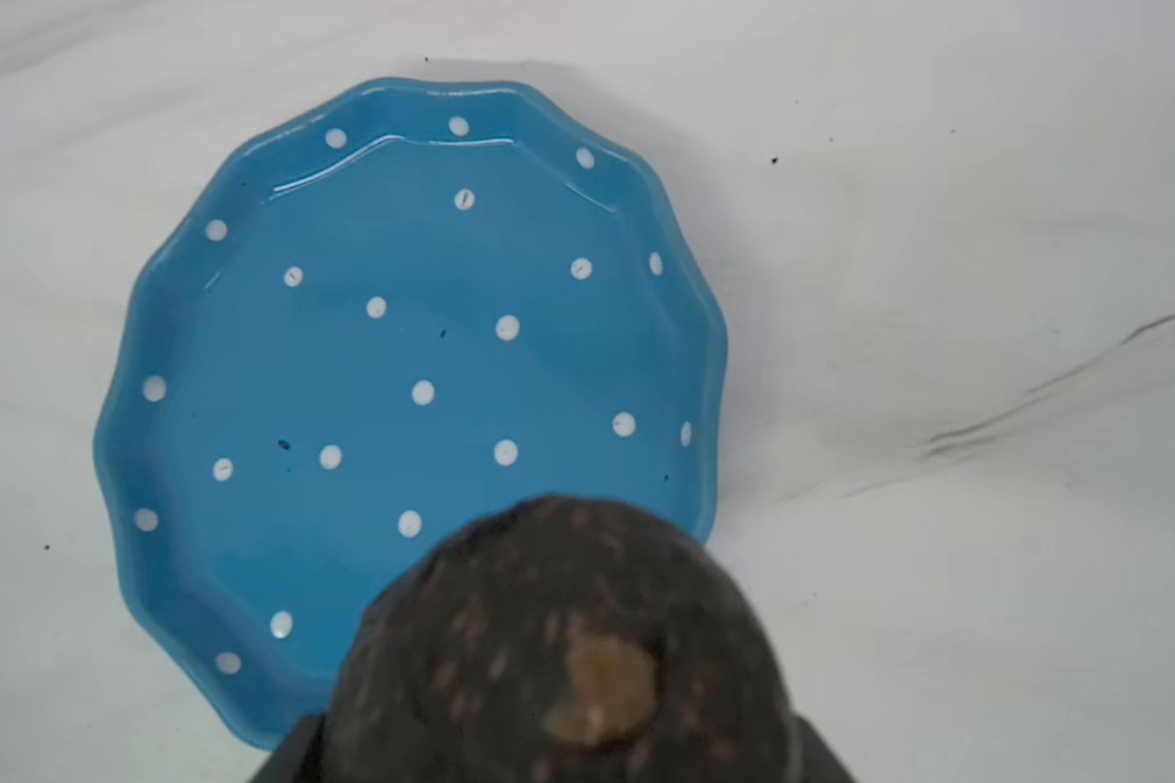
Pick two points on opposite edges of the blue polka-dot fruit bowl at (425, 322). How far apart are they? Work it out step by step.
Real size ≈ 19.2 cm
Edges: (110, 513), (683, 240)
Apparent size = √((683 - 110)² + (513 - 240)²) = 635 px
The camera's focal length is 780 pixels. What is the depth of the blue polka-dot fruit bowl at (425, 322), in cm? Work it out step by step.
Depth = focal length × real size / apparent size = 780 × 19.2 / 635 = 23.6 cm
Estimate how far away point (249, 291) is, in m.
0.266
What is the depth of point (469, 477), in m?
0.238
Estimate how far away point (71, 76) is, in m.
0.323
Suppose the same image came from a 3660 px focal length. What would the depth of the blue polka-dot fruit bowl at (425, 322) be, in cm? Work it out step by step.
Depth = focal length × real size / apparent size = 3660 × 19.2 / 635 = 110.7 cm
